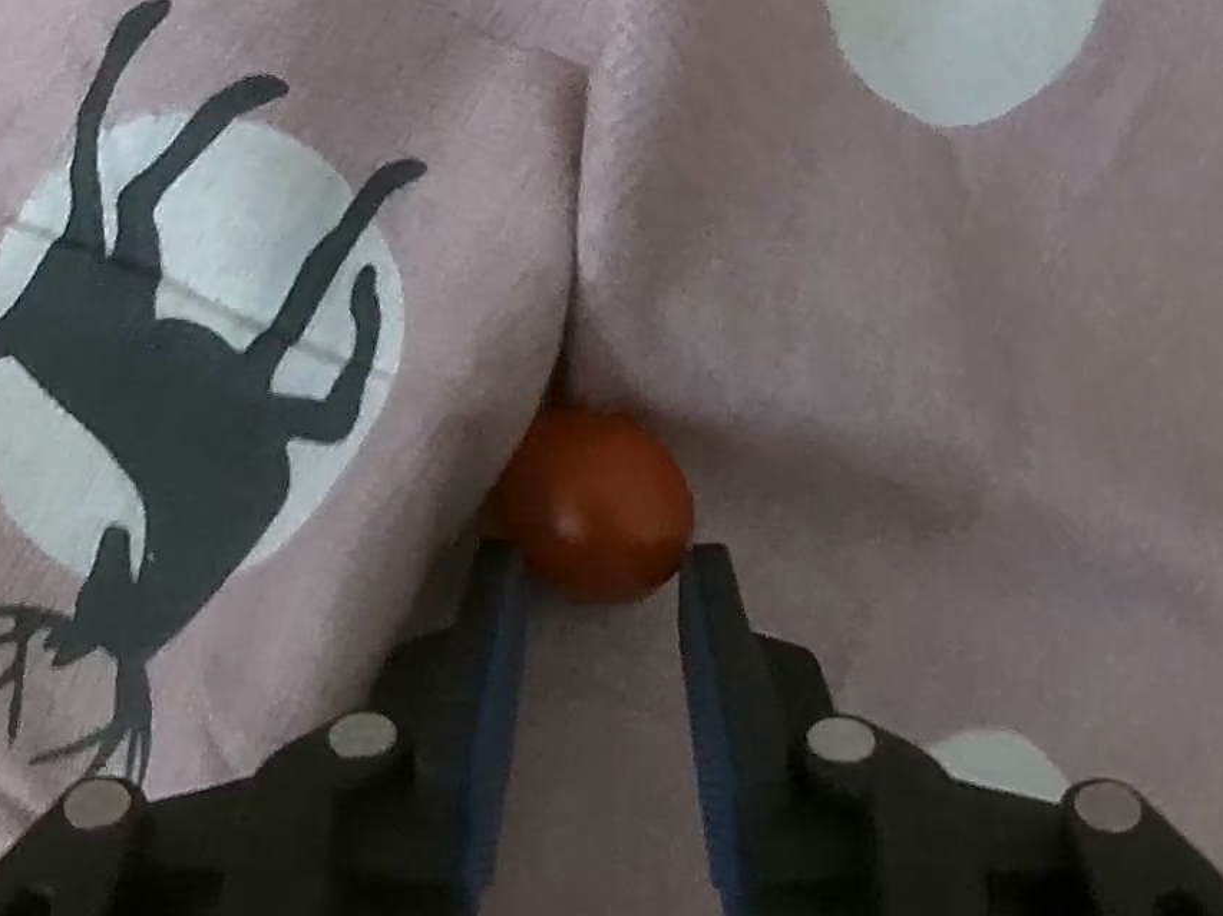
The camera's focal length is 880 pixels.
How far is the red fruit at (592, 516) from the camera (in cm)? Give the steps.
Physical size ≈ 2.5 cm
Opposite edges: (549, 587), (646, 429)
Apparent size = √((646 − 549)² + (587 − 429)²) = 185 px
Distance from the camera = focal length × physical size ÷ apparent size = 880 × 2.5 ÷ 185 = 11.9 cm
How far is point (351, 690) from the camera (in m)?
0.09
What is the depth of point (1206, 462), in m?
0.17
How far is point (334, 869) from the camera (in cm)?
6.4
